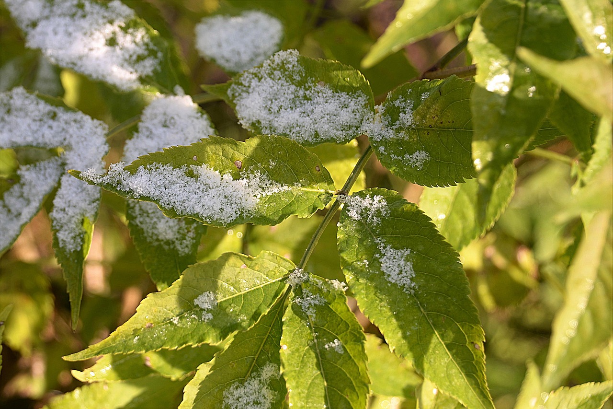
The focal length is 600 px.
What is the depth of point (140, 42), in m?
0.234
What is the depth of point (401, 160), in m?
0.188
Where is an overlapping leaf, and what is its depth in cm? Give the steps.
Pixel: (225, 180)
Endpoints: (74, 174), (332, 181)
Size in pixels = √((332 - 74)² + (181 - 174)²) = 258 px
Physical size ≈ 7.5 cm
Distance = focal length × physical size / size in pixels = 600 × 7.5 / 258 = 17.4 cm
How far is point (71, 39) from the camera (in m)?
0.231
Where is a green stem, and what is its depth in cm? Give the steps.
Pixel: (334, 206)
Endpoints: (299, 268), (370, 146)
Size in pixels = √((370 - 299)² + (268 - 146)²) = 141 px
Physical size ≈ 4.5 cm
Distance = focal length × physical size / size in pixels = 600 × 4.5 / 141 = 19.1 cm
